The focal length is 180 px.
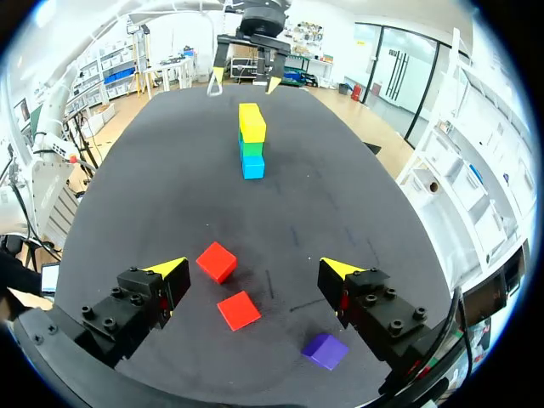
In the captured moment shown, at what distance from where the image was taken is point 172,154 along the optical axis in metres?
0.32

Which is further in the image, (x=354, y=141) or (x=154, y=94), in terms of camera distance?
(x=154, y=94)

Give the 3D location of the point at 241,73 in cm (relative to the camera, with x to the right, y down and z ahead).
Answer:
(-39.0, -261.7, 310.1)

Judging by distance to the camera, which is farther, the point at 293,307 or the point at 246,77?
the point at 246,77

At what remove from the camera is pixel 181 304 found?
15.6 cm

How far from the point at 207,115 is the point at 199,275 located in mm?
412

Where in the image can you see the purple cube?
[325, 350]

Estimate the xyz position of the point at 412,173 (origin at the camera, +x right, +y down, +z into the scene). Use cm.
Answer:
(128.2, -20.5, 110.0)

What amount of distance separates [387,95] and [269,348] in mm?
4832

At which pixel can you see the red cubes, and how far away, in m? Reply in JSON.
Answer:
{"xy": [217, 261], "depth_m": 0.167}

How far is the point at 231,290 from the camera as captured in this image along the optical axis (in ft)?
0.58

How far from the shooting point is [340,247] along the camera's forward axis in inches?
8.73

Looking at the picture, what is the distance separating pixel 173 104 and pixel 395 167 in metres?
2.48

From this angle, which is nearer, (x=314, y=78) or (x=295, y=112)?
(x=295, y=112)

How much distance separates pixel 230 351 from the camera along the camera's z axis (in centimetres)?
13.0

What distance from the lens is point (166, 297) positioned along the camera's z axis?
0.07 m

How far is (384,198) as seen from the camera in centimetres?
29.5

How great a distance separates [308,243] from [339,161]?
214mm

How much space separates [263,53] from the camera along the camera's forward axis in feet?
6.36
